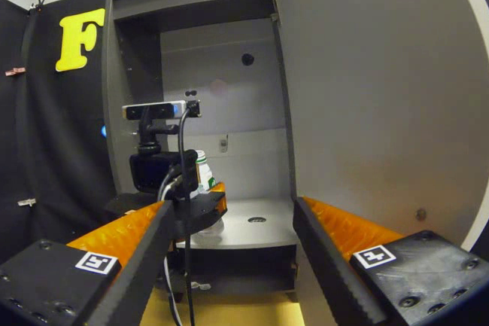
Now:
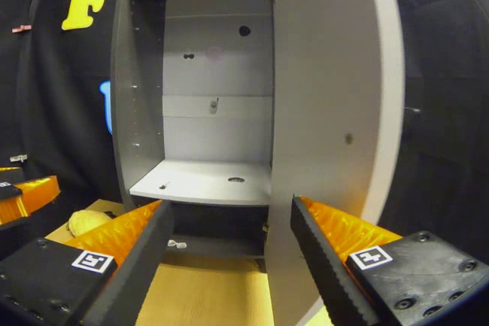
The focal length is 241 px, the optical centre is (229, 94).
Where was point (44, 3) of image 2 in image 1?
[35, 43]
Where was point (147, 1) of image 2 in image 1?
[139, 36]
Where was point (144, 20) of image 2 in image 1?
[136, 57]
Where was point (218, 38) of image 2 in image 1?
[220, 70]
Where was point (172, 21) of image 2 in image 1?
[169, 56]
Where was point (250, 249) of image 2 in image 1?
[280, 284]
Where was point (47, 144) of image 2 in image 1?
[54, 188]
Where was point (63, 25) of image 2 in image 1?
[57, 67]
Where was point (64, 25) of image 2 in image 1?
[58, 66]
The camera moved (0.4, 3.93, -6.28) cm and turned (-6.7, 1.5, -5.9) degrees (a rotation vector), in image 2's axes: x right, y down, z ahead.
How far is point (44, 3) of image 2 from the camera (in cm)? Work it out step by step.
Match in image 1: (35, 43)
Lens distortion: too large to triangulate
Depth ≈ 91.6 cm
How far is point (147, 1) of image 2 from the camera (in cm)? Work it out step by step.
Match in image 1: (139, 36)
Lens distortion: too large to triangulate
Depth ≈ 71.4 cm
